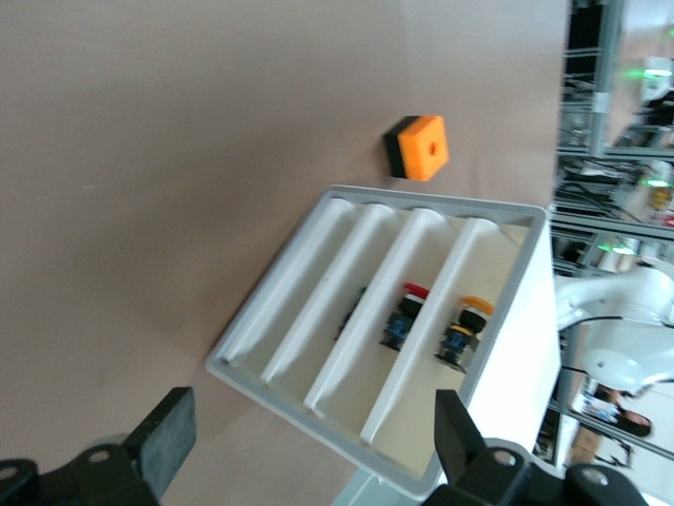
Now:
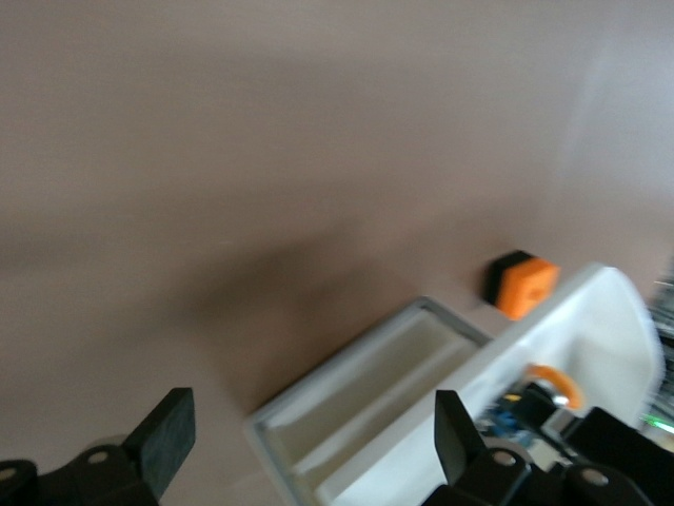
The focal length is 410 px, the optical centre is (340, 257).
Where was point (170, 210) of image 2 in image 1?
[5, 167]
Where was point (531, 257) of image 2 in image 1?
[416, 118]
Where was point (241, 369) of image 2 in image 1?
[176, 313]
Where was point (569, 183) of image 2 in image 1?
[427, 36]
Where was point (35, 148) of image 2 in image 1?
out of view
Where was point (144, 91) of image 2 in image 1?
out of view
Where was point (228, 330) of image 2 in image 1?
[140, 278]
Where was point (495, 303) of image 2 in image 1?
[404, 172]
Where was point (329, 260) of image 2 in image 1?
[213, 177]
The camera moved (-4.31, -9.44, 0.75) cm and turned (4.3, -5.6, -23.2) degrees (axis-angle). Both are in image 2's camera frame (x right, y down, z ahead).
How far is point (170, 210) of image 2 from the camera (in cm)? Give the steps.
Match in image 1: (5, 167)
Lens distortion: small
Without the rotation = (5, 167) rotated by (-4.3, 5.6, 23.2) degrees = (123, 97)
Parallax in y = 97 - 210 = -113 px
Pixels from centre = 97 - 257 = -160 px
Depth = (focal length · move down - pixels from centre · move ahead) / parallax = (410 · (-9.44) - (-160) · 0.75) / (-113) = (-3870.4 - (-120)) / (-113) = -3750.4 / (-113) = 33.2 cm
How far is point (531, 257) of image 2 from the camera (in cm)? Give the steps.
Match in image 1: (416, 118)
Lens distortion: small
Without the rotation = (416, 118) rotated by (-4.3, 5.6, 23.2) degrees = (499, 196)
Parallax in y = 196 - 257 = -61 px
Pixels from centre = 196 - 257 = -61 px
Depth = (focal length · move down - pixels from centre · move ahead) / parallax = (410 · (-9.44) - (-61) · 0.75) / (-61) = (-3870.4 - (-45.75)) / (-61) = -3824.65 / (-61) = 62.7 cm
